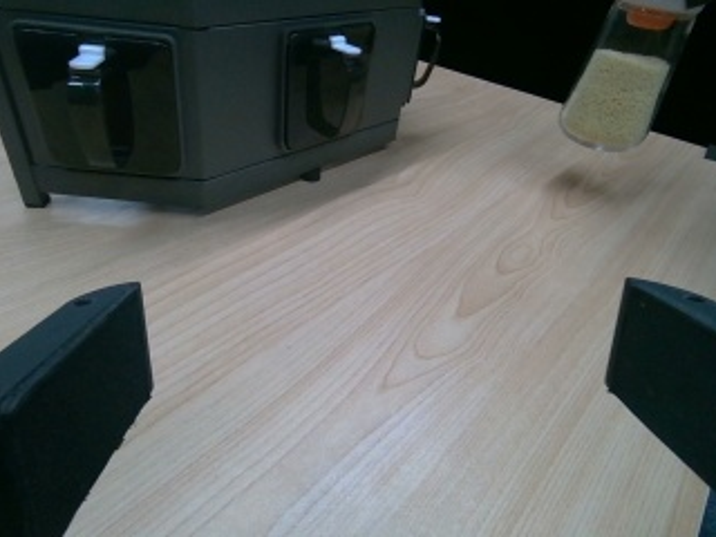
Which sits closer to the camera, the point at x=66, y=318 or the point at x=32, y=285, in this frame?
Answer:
The point at x=66, y=318
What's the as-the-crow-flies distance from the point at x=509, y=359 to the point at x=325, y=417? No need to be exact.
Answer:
5 inches
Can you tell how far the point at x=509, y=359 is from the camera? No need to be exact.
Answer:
12 inches
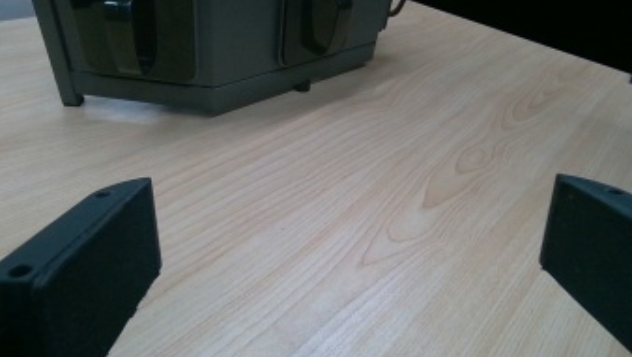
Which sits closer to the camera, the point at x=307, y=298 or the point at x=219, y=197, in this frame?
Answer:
The point at x=307, y=298
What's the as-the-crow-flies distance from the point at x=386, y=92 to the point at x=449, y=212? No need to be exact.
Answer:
8 inches
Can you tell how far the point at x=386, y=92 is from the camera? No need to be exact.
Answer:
19 inches
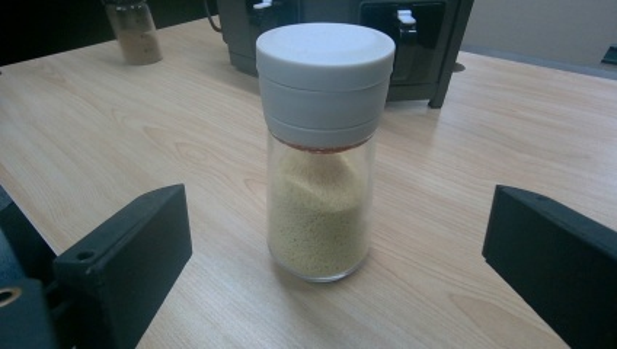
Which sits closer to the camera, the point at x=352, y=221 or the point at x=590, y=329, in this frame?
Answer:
The point at x=590, y=329
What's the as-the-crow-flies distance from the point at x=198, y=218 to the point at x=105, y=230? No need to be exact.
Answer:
9 inches
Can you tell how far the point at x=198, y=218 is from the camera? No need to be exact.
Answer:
11 inches
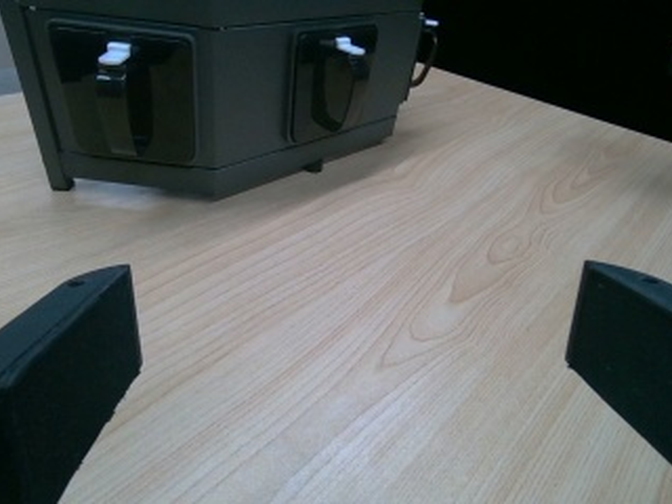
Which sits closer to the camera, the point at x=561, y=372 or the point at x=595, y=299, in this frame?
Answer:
The point at x=595, y=299
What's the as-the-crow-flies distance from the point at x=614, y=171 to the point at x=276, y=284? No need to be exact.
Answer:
19 inches
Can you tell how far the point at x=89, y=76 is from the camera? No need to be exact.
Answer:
12 inches
